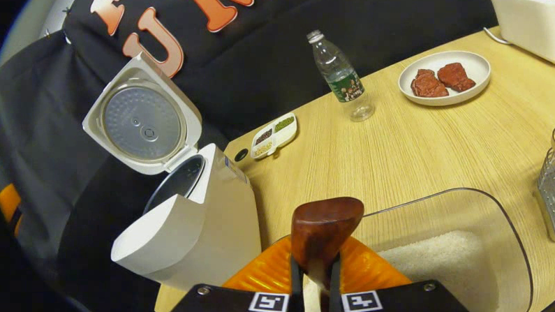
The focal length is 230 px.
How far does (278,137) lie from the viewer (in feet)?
1.992

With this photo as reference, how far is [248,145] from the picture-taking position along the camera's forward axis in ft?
2.439

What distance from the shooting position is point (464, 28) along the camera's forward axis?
1.206 feet

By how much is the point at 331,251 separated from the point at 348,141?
0.363 meters

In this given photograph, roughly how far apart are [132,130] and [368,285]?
0.491 m

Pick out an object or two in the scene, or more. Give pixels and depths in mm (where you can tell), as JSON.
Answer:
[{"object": "wooden spoon", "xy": [322, 234], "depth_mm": 85}, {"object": "glass tray", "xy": [479, 248]}]

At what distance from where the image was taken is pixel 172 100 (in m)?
0.377

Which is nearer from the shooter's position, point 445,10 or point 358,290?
point 358,290

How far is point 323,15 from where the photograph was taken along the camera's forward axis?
479mm

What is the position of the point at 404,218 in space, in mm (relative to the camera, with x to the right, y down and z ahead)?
(151, 92, 233)

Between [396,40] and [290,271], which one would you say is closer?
[290,271]

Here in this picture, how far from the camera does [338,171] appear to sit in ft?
1.262

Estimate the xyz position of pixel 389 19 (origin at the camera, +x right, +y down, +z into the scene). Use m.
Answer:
(0.291, -0.415, 0.438)

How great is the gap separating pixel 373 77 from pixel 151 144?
60.4 centimetres

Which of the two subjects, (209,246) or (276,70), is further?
(276,70)

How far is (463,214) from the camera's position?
0.176m

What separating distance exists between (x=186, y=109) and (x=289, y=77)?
382 millimetres

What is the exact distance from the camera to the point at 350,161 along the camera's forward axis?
0.382m
